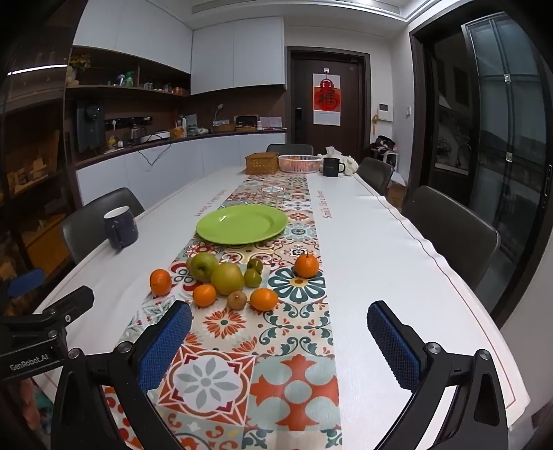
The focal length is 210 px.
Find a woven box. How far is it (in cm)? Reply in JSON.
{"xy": [263, 163], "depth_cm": 106.6}
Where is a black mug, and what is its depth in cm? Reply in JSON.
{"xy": [121, 230], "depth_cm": 41.4}
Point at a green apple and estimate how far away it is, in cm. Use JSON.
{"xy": [204, 263], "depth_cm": 31.6}
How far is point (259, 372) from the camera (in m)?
0.20
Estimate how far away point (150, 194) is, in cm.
128.9
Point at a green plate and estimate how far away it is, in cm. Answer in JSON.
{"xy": [241, 224], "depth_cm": 52.2}
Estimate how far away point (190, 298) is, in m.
0.30
